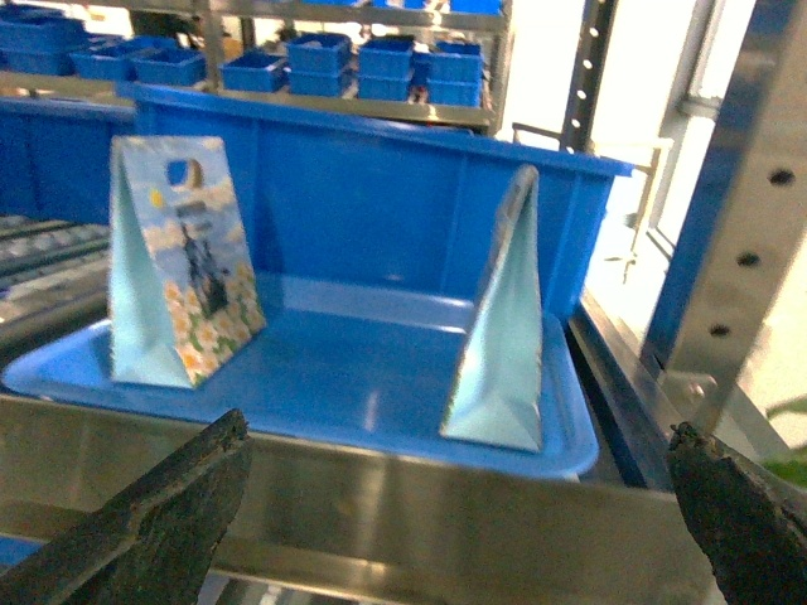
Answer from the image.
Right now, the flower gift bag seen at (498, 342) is 18.7 centimetres from the gripper tips.
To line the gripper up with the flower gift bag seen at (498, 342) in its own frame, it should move 3.7 centimetres to the right and 8.6 centimetres down.
